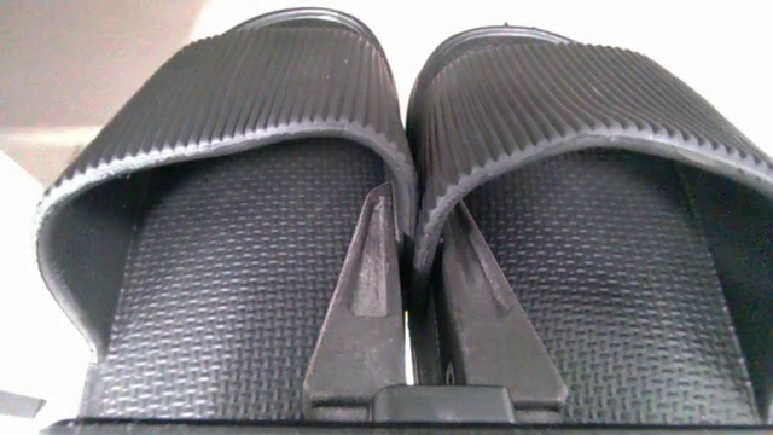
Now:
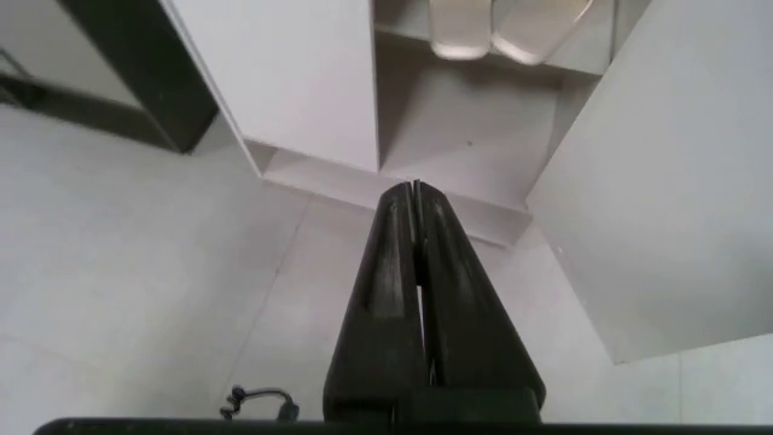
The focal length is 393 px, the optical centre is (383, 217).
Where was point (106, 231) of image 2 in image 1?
out of view
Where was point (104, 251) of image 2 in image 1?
out of view
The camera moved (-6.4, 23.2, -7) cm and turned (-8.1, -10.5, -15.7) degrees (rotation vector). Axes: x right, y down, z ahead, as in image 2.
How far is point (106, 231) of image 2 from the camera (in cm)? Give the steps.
Same point in image 1: out of view, so can't triangulate
Estimated depth ~ 80.3 cm
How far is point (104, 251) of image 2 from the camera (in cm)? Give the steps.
Same point in image 1: out of view, so can't triangulate
Estimated depth ~ 78.4 cm
